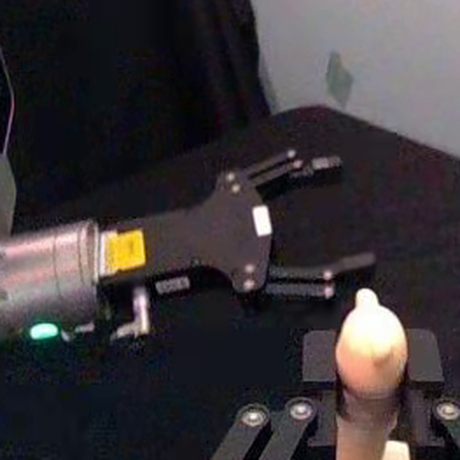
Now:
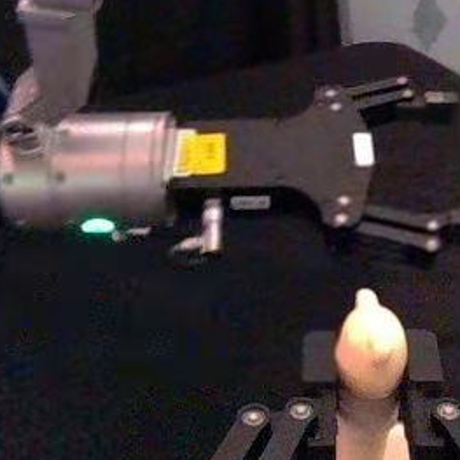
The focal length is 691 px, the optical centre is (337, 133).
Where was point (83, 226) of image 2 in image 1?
[30, 333]
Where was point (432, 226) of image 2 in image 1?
[327, 276]
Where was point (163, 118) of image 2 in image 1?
[85, 226]
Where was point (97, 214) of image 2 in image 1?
[39, 320]
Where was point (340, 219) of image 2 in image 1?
[248, 285]
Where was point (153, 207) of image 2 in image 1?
[88, 305]
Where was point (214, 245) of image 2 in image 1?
[144, 328]
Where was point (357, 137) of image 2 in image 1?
[256, 211]
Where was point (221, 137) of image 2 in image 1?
[139, 233]
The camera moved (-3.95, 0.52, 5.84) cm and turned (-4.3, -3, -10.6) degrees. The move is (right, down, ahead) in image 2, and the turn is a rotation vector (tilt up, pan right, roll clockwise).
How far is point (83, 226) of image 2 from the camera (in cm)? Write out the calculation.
Match in image 1: (30, 333)
Lens distortion: small
Corrected for the turn = (30, 333) rotated by (4.3, 3, 10.6) degrees = (51, 220)
Disparity in x = 51 - 83 = -32 px
Pixels from centre = 51 - 337 = -286 px
Depth = (focal length * move right - pixels from centre * move ahead) / disparity = (691 * (-3.95) - (-286) * 5.84) / (-32) = (-2729.45 - (-1670.24)) / (-32) = -1059.21 / (-32) = 33.1 cm
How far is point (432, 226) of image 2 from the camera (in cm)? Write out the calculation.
Match in image 1: (327, 276)
Lens distortion: small
Corrected for the turn = (327, 276) rotated by (4.3, 3, 10.6) degrees = (342, 222)
Disparity in x = 342 - 432 = -90 px
Pixels from centre = 342 - 337 = 5 px
Depth = (focal length * move right - pixels from centre * move ahead) / disparity = (691 * (-3.95) - 5 * 5.84) / (-90) = (-2729.45 - 29.2) / (-90) = -2758.65 / (-90) = 30.7 cm
